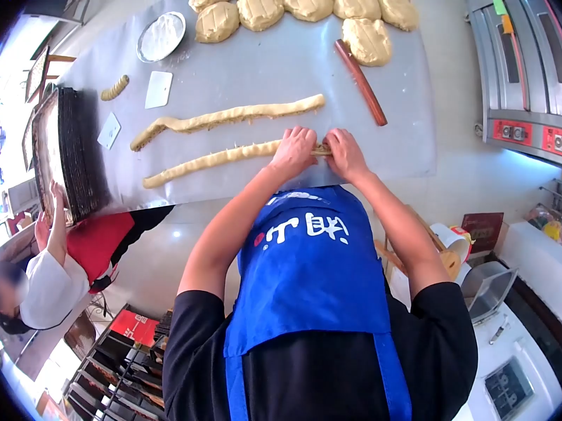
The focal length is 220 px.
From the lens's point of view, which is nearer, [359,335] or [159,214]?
[359,335]

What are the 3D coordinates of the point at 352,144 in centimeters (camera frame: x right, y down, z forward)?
(17.3, -16.1, 49.4)

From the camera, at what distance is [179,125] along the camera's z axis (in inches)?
21.64

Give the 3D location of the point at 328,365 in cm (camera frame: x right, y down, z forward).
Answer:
(4.6, 15.9, 17.6)

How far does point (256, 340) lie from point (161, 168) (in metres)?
0.62

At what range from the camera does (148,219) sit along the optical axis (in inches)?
40.77

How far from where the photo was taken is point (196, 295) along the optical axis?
315mm

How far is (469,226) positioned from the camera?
4.534ft

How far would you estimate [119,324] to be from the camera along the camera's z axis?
162.2cm

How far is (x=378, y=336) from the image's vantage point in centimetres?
19.5

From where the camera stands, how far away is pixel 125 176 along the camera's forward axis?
24.92 inches

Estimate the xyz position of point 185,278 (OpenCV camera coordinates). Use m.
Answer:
(-0.164, 0.117, 0.334)

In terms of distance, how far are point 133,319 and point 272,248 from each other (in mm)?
2380

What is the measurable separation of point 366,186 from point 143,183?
66.9 cm

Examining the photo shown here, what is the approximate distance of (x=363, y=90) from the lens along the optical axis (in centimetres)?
49.4

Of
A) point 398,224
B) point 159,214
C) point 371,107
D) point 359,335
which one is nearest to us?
point 359,335

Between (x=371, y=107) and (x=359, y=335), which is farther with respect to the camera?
(x=371, y=107)

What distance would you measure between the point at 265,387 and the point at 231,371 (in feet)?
0.16

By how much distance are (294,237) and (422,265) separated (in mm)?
257

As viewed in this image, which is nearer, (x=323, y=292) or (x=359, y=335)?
(x=359, y=335)

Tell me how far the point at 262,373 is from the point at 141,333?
2249mm

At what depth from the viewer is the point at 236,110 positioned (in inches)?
20.92

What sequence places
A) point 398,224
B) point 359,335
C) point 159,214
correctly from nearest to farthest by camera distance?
point 359,335, point 398,224, point 159,214
